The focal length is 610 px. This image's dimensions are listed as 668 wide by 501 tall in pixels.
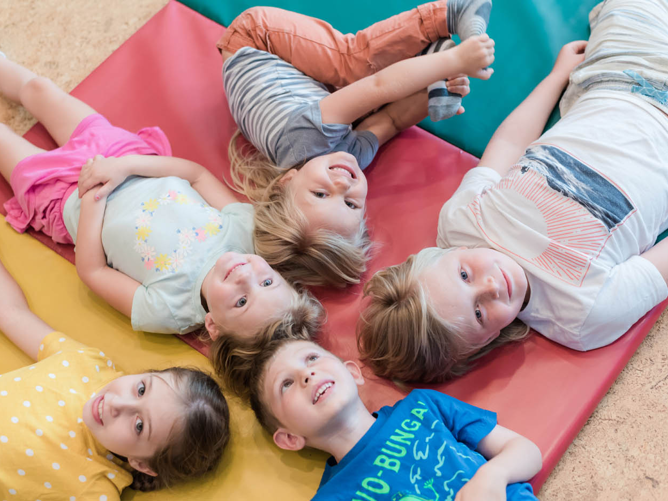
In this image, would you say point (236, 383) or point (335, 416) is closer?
point (335, 416)

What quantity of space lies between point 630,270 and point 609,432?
0.39m

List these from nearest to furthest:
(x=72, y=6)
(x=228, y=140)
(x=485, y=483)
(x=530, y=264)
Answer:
(x=485, y=483)
(x=530, y=264)
(x=228, y=140)
(x=72, y=6)

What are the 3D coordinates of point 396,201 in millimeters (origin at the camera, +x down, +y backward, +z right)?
(-137, -1687, 173)

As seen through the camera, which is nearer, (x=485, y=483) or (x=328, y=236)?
(x=485, y=483)

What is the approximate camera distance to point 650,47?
1.52m

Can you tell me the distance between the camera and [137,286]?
1.51 m

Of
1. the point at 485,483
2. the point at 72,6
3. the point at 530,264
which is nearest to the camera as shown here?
the point at 485,483

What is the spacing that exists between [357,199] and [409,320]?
36cm

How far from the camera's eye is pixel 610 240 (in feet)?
4.50

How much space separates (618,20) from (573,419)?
103 cm

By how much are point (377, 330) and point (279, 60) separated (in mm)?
843

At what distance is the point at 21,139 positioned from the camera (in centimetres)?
176

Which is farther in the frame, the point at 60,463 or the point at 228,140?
the point at 228,140

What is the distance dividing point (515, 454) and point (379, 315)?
0.40 metres

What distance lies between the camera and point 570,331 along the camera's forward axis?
1379 mm

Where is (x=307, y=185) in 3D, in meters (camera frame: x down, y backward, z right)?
(-0.16, -1.49, -0.06)

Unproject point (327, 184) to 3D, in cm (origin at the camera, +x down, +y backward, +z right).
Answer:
(-16, -148, -2)

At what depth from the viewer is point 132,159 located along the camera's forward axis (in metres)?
1.59

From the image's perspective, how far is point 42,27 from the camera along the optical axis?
212cm

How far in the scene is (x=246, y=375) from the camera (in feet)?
4.56

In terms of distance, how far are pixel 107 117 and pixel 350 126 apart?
2.55ft

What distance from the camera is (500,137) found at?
1.64m
